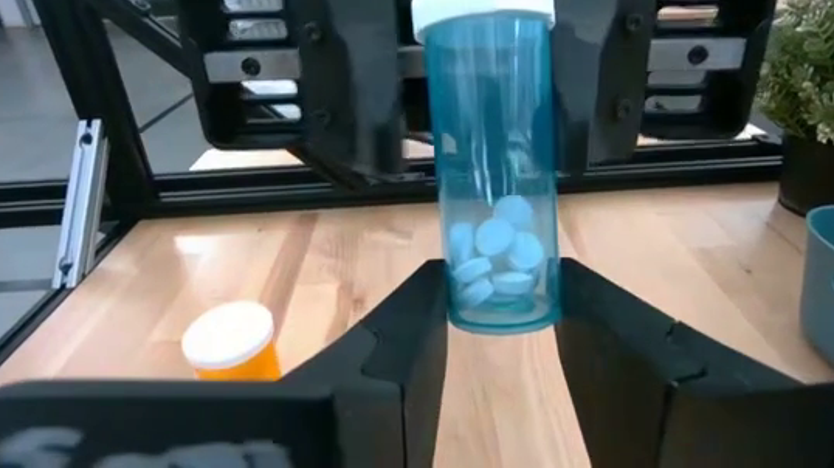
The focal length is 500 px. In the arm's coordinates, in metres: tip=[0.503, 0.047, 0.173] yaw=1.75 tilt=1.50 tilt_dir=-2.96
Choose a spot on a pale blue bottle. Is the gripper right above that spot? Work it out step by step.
Pale blue bottle: pixel (490, 157)
Where the gripper would land: (496, 276)
Error right in the picture ≈ -0.001 m
Error up in the picture ≈ -0.007 m (measured parallel to the ground, though from here the point appears above the landing spot)
Picture right, in the arm's axes = (cos(yaw), sin(yaw)) = (cos(1.75), sin(1.75)) = (-0.178, 0.984)
Picture up, in the arm's axes = (-sin(yaw), cos(yaw)) = (-0.984, -0.178)
Move = error right * picture right + error up * picture up = -0.001 * (-0.178, 0.984) + (-0.007) * (-0.984, -0.178) = (0.007, 0.000) m
Target = tip + move = (0.503, 0.047) + (0.007, 0.000) = (0.510, 0.047) m
Distance to move = sqrt(0.007^2 + 0.000^2) = 0.007 m
Lined up (within 0.02 m)? 0.007 < 0.02, so yes
